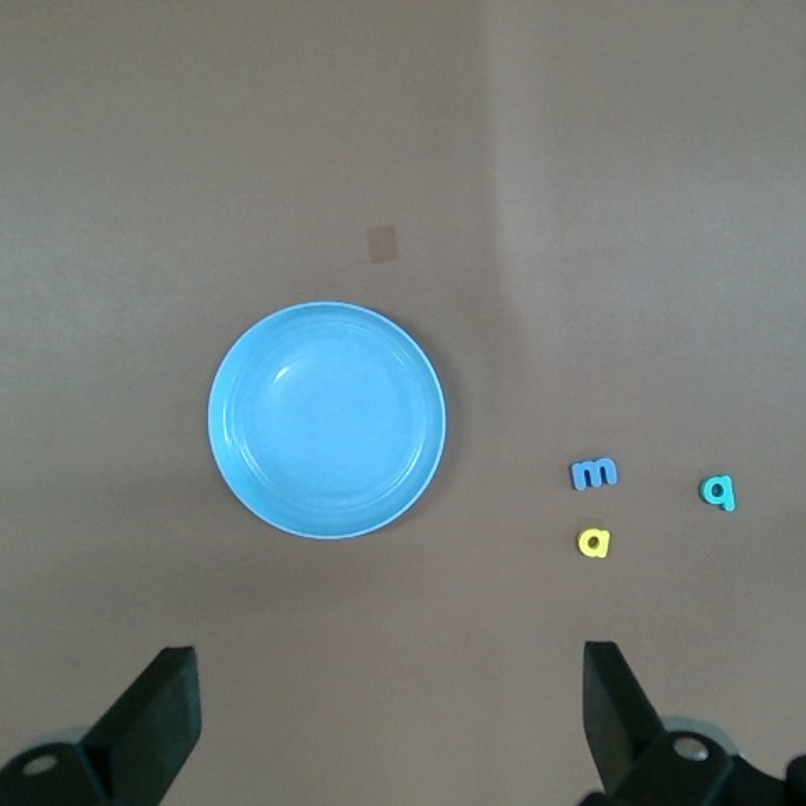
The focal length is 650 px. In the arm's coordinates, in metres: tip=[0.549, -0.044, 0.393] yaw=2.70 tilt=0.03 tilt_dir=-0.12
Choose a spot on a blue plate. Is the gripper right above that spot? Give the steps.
Blue plate: at (326, 402)
Going straight down, the gripper lands at: (436, 440)
Error right in the picture ~ -0.094 m
Error up in the picture ~ 0.032 m
Picture right, in the arm's axes = (cos(yaw), sin(yaw)) = (cos(2.70), sin(2.70)) = (-0.904, 0.427)
Picture up, in the arm's axes = (-sin(yaw), cos(yaw)) = (-0.427, -0.904)
Move = error right * picture right + error up * picture up = -0.094 * (-0.904, 0.427) + 0.032 * (-0.427, -0.904) = (0.071, -0.069) m
Target = tip + move = (0.549, -0.044) + (0.071, -0.069) = (0.620, -0.113) m
Length of the move = sqrt(0.071**2 + (-0.069)**2) = 0.099 m
Lined up (within 0.02 m)? 0.099 >= 0.02, so no
